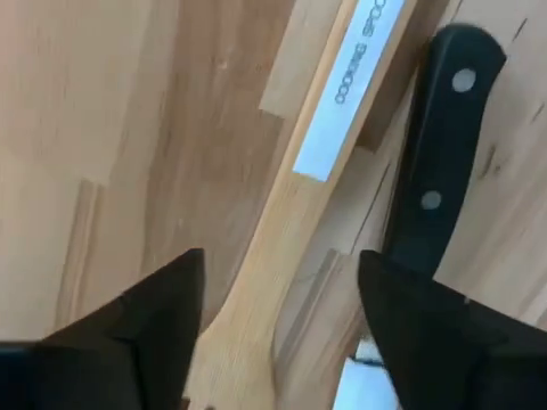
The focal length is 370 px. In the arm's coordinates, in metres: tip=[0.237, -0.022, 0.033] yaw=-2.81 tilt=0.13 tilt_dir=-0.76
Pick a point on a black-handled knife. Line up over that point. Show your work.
Black-handled knife: pixel (466, 57)
Going straight down, the gripper lands at: (280, 257)
Gap right in the picture ≈ 0.052 m
Gap up in the picture ≈ 0.061 m
Picture right, in the arm's axes = (cos(yaw), sin(yaw)) = (cos(-2.81), sin(-2.81)) = (-0.946, -0.326)
Picture up, in the arm's axes = (-sin(yaw), cos(yaw)) = (0.326, -0.946)
Move = gap right * picture right + gap up * picture up = 0.052 * (-0.946, -0.326) + 0.061 * (0.326, -0.946) = (-0.029, -0.075) m
New position = tip + move = (0.237, -0.022) + (-0.029, -0.075) = (0.208, -0.097) m
Length of the move = sqrt((-0.029)^2 + (-0.075)^2) = 0.080 m
Lined up to begin with (within 0.02 m)? 0.080 >= 0.02, so no
